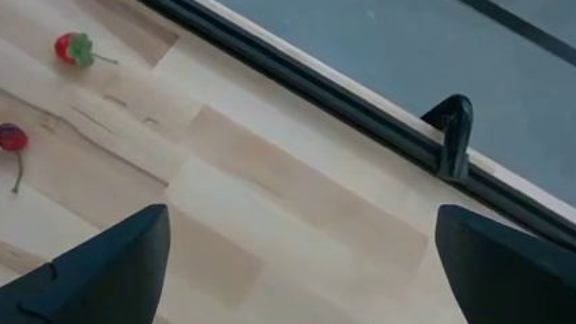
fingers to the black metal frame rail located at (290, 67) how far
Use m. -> 0.294 m
